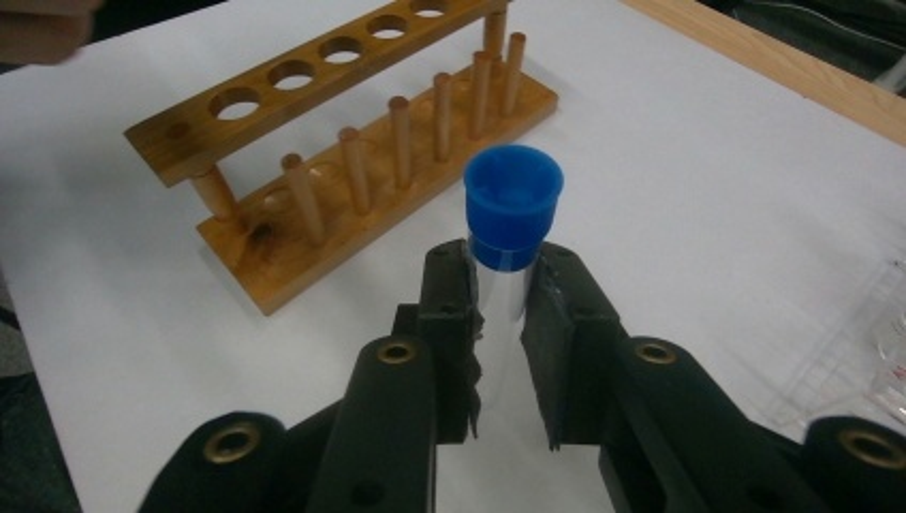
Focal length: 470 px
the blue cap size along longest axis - 0.9 inches
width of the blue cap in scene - 0.5 inches
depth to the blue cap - 2.9 inches
